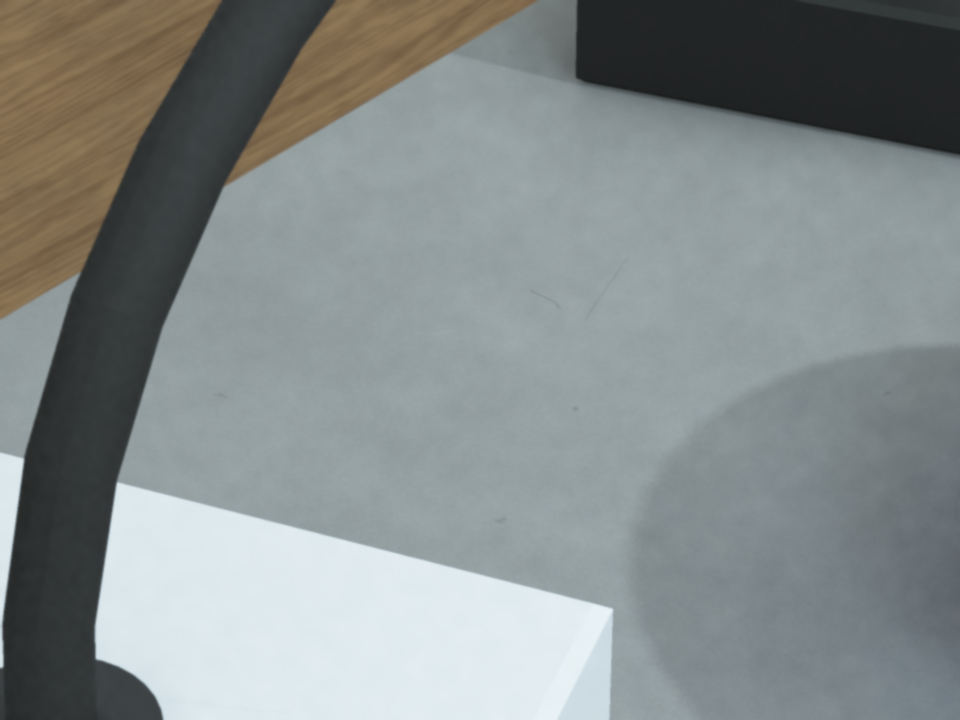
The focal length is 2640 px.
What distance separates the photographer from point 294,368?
22.76 inches

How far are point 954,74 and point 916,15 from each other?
0.02m

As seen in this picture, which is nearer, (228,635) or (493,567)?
(228,635)

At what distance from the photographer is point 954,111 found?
63.6 cm

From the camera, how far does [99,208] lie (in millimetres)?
1701

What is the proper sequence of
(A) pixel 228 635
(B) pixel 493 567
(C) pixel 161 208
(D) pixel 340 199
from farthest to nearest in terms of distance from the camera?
(D) pixel 340 199, (B) pixel 493 567, (A) pixel 228 635, (C) pixel 161 208

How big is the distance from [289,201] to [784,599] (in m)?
0.18

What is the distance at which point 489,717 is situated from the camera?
0.32 m

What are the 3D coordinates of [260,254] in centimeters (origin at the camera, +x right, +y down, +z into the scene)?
(-5.1, -2.4, 61.3)

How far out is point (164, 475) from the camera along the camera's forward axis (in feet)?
1.80

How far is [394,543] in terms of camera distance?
1.745 feet

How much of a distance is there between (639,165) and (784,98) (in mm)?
41

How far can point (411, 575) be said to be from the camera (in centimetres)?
34.1

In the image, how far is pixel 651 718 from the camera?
492mm

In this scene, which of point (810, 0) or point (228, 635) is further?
point (810, 0)

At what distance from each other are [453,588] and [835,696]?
17.6 cm

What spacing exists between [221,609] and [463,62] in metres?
0.36

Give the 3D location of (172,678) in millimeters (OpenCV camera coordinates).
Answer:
(-38, 39, 326)

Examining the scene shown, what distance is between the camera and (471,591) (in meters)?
0.34

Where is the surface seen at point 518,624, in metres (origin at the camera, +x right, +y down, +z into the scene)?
(0.005, 0.033, 0.333)

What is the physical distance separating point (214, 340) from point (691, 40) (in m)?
0.15

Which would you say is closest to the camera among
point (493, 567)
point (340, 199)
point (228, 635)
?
point (228, 635)
